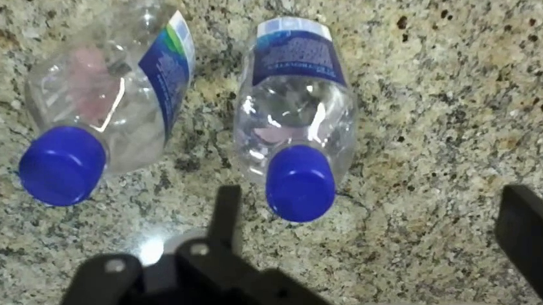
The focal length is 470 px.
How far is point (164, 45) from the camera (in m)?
0.267
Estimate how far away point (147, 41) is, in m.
0.252
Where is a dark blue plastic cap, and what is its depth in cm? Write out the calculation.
Location: (65, 157)
Edges: (38, 199), (87, 132)
Size in the image = √((87 - 38)² + (199 - 132)²) = 83 px
Real size ≈ 3.4 cm
Depth = focal length × real size / size in the image = 470 × 3.4 / 83 = 19.3 cm
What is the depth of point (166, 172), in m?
0.406
